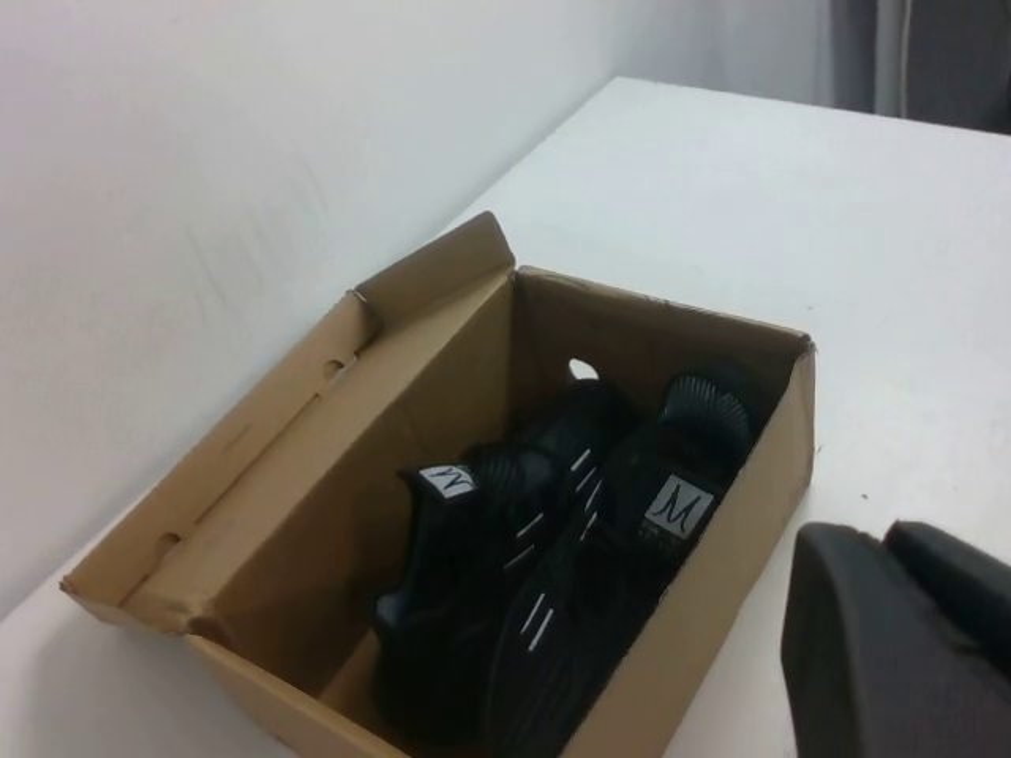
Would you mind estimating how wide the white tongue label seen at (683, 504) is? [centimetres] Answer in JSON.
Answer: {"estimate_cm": 2.4}
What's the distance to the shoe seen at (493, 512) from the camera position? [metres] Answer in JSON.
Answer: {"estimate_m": 0.556}
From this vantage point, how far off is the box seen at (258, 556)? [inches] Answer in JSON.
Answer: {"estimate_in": 20.9}
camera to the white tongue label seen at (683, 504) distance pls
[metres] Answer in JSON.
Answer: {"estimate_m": 0.487}
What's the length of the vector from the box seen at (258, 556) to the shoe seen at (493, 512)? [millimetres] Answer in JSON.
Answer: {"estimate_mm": 134}
